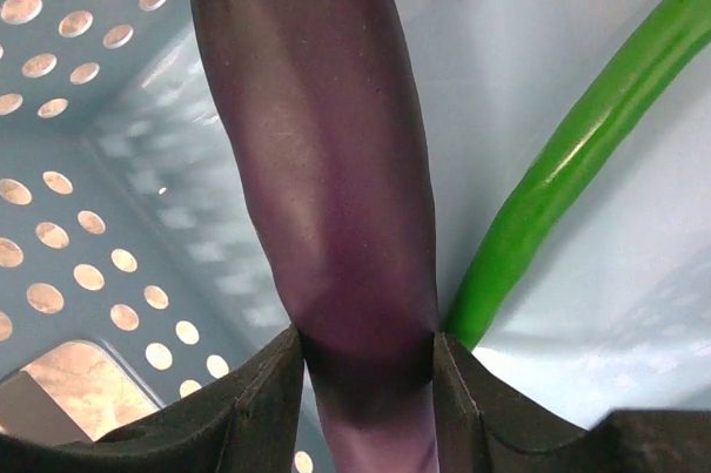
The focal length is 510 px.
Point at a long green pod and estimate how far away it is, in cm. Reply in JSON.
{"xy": [681, 26], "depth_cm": 11.4}
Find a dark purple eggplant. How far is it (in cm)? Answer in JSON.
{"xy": [303, 59], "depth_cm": 10.2}
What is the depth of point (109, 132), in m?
0.164
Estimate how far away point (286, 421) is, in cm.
11.5
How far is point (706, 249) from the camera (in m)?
0.155
